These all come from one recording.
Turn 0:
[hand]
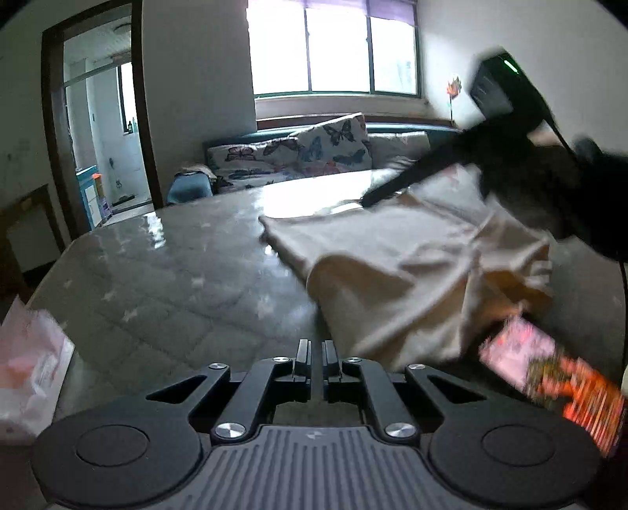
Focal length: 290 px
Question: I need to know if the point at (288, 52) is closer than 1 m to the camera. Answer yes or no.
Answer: No.

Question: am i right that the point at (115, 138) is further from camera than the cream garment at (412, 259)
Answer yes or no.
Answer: Yes.

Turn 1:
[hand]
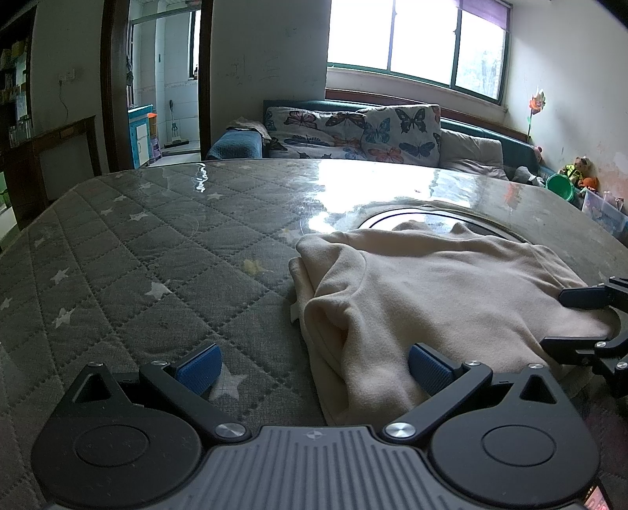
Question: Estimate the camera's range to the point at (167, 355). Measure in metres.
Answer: 0.16 m.

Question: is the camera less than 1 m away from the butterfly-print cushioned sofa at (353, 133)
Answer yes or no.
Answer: No.

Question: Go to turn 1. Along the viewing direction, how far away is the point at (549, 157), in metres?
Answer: 1.83 m.

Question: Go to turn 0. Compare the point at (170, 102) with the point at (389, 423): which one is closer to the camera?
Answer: The point at (389, 423).

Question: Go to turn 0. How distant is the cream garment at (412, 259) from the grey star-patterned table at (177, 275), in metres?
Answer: 0.27 m.

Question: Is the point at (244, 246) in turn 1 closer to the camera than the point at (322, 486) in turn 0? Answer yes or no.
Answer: No.

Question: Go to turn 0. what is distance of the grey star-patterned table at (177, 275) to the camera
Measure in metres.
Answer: 0.32 m.

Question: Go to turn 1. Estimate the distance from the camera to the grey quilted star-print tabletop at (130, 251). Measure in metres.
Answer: 0.24 m.

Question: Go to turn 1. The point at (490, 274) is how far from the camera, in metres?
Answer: 0.23 m.

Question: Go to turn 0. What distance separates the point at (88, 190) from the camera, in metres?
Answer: 2.32 m.

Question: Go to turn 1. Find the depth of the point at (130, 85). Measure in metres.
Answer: 2.47 m.

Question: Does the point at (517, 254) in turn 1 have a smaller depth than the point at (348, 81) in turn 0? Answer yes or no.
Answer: Yes.

